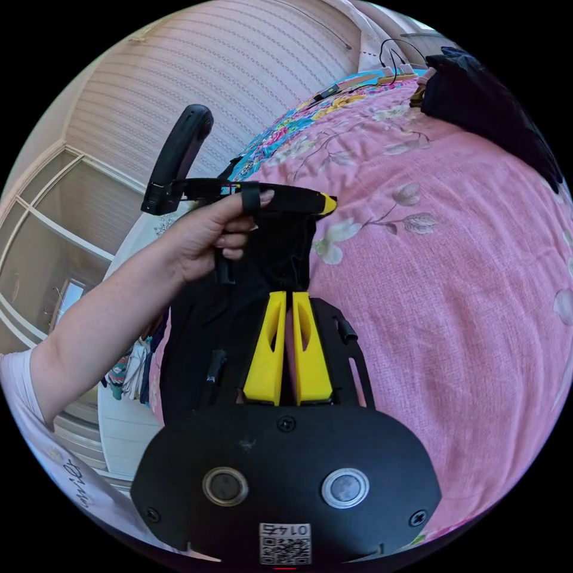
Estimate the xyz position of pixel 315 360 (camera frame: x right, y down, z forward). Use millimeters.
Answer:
(13, 31, 70)

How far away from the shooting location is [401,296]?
12.6cm

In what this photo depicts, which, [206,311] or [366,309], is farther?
[206,311]

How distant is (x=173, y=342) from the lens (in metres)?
0.49

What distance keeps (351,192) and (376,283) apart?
0.17 m

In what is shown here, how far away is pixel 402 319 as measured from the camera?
0.12m

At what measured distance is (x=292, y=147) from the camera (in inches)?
17.37

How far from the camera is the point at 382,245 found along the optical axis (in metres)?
0.15

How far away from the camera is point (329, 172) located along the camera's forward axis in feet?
0.90

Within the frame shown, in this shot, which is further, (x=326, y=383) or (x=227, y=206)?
(x=227, y=206)

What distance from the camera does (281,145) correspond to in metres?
0.62

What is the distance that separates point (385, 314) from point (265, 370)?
0.380 feet

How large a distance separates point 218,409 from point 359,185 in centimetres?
30.0

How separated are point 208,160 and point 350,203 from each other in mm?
2366

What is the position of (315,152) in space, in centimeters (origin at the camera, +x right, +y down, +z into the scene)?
(7.1, -34.4, 32.7)

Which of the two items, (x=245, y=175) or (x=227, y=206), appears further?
(x=245, y=175)

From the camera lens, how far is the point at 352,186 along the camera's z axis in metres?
0.23

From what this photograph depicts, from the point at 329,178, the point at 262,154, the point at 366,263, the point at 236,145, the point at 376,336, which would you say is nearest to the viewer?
the point at 376,336

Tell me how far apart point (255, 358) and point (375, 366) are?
10.7 cm

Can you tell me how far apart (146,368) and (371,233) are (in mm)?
1311

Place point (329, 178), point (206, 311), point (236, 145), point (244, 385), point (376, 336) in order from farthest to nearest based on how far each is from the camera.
1. point (236, 145)
2. point (206, 311)
3. point (329, 178)
4. point (376, 336)
5. point (244, 385)

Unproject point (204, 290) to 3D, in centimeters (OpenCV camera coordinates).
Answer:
(-24.3, -0.2, 45.5)

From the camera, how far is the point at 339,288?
6.61 inches
